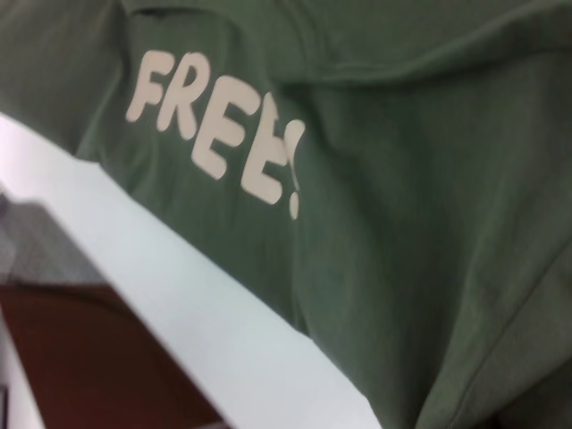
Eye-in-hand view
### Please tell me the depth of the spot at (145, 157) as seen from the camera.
roughly 36.8 cm

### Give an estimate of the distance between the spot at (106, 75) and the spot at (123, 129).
roughly 4.7 cm

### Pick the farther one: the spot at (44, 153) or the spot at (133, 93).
the spot at (44, 153)

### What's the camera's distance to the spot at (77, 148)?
roughly 42.4 cm

